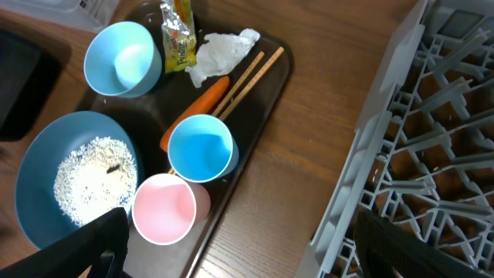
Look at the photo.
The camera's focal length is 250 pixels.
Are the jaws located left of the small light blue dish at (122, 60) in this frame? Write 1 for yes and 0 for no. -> 0
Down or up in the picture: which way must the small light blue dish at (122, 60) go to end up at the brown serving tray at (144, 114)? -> down
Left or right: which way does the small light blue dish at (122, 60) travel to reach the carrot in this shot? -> right
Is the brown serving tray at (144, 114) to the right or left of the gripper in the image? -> left
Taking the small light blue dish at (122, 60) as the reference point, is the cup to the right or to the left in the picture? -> right
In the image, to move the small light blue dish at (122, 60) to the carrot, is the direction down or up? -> down
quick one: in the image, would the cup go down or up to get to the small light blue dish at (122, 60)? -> up
